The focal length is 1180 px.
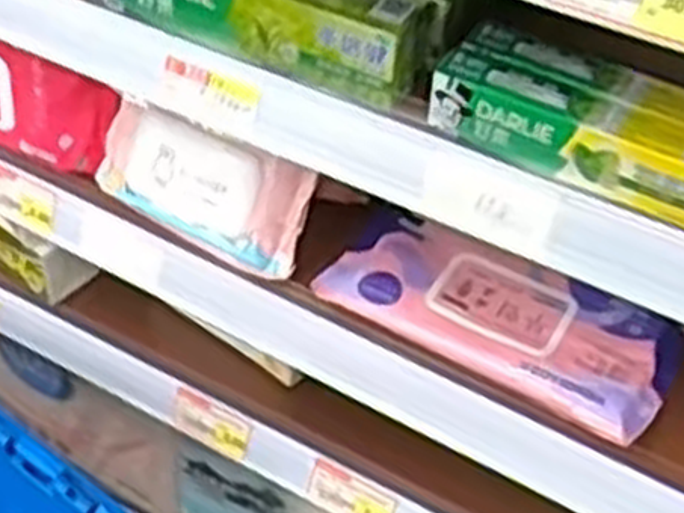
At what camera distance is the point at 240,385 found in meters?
1.00

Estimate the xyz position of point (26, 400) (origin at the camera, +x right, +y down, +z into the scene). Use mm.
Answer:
(-340, 155, 1250)

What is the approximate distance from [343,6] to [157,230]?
0.873ft

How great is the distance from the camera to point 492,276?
2.523ft

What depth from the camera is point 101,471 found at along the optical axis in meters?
1.21

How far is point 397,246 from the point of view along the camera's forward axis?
2.546ft

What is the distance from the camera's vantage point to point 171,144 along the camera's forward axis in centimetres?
78.2

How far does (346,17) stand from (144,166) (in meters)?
0.24

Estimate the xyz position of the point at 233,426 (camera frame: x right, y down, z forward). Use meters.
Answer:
(-0.088, 0.138, 0.951)

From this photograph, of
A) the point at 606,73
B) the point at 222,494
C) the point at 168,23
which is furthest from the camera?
the point at 222,494

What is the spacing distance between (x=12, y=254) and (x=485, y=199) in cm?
52.9

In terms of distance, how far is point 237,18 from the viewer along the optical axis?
25.51 inches

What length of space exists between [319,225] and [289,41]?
21.3 cm

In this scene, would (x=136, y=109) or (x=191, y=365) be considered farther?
(x=191, y=365)

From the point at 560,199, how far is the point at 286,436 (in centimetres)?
40.6

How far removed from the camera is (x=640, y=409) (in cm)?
70.5

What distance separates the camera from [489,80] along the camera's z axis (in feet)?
1.95

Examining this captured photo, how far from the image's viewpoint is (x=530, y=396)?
71.2 centimetres

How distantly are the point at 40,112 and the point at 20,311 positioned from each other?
0.29m

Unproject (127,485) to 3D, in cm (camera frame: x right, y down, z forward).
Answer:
(-21.8, 23.3, 118.5)

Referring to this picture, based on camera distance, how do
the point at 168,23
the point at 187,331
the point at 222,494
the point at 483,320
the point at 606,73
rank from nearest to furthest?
the point at 606,73, the point at 168,23, the point at 483,320, the point at 187,331, the point at 222,494

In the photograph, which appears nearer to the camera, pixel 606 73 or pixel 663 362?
pixel 606 73

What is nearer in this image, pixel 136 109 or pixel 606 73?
pixel 606 73
